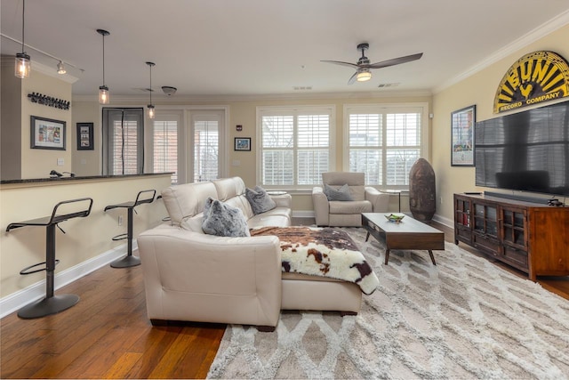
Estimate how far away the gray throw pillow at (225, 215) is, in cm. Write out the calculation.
Endpoints: (201, 227), (248, 227)
Actual size ≈ 34.5 cm
Size in pixels = 248 − 201 = 47 px
Focal length ≈ 260 px
Distance = focal length × actual size ÷ size in pixels = 260 × 34.5 ÷ 47 = 190.9 cm
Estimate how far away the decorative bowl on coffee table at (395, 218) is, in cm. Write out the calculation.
Endpoints: (384, 216), (404, 216)
Actual size ≈ 24.6 cm
Size in pixels = 404 − 384 = 20 px
Distance = focal length × actual size ÷ size in pixels = 260 × 24.6 ÷ 20 = 319.8 cm
